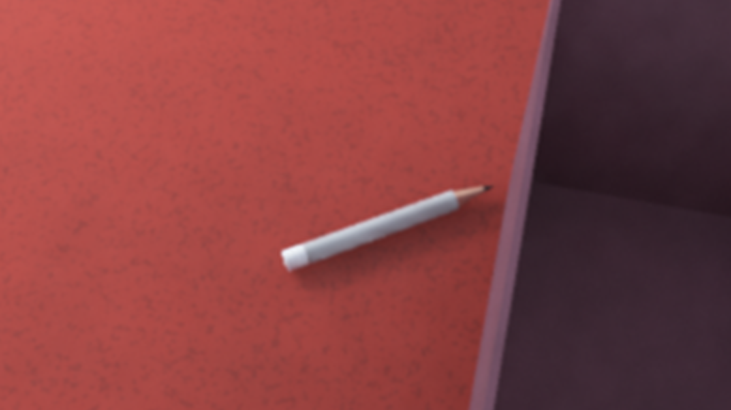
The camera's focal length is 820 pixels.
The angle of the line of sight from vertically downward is 31 deg.
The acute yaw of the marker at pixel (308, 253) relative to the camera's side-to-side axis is 22 deg.
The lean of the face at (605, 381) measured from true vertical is 90 deg.
